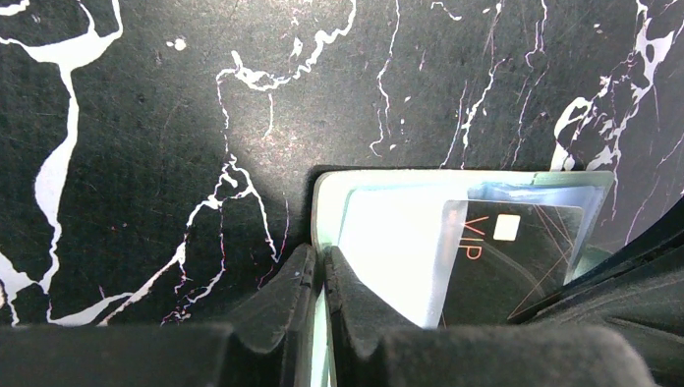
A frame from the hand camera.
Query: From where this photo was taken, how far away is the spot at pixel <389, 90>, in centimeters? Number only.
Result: 14.0
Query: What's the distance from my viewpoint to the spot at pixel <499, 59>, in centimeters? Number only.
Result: 15.6
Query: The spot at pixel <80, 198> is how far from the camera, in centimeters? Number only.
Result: 10.8
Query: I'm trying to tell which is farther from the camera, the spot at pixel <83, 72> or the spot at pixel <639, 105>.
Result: spot at pixel <639, 105>
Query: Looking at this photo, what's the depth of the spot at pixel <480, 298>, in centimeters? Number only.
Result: 18.4
